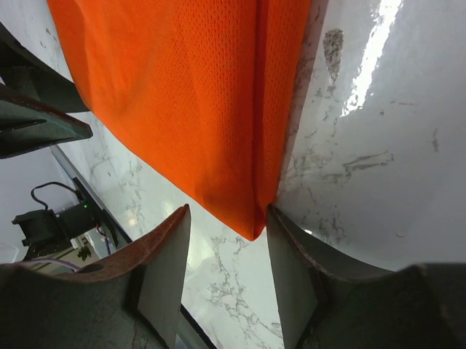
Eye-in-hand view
lateral correction for the orange-red cloth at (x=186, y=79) (centimetres; count right as positive):
-2
the orange-red cloth approach depth from fingertips (centimetres):
4
